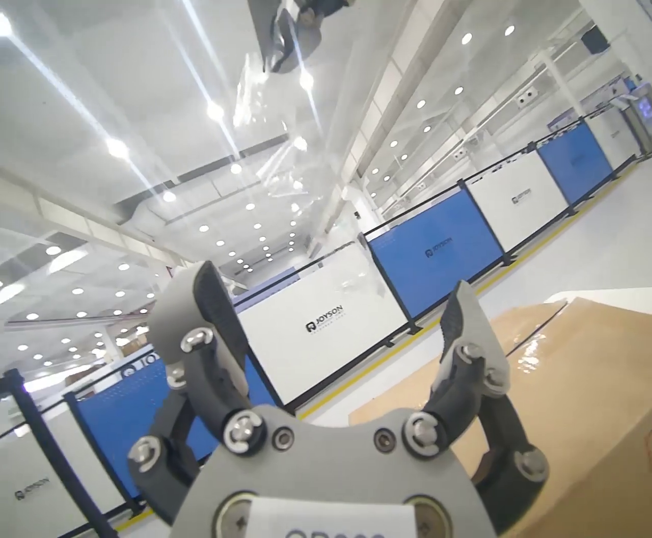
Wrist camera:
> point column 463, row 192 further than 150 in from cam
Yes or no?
No.
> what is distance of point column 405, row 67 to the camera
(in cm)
598.4
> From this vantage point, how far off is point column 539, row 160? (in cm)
298.0
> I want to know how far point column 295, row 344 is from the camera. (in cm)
229.4
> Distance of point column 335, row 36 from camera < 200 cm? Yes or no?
No.
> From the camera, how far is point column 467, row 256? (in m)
2.686
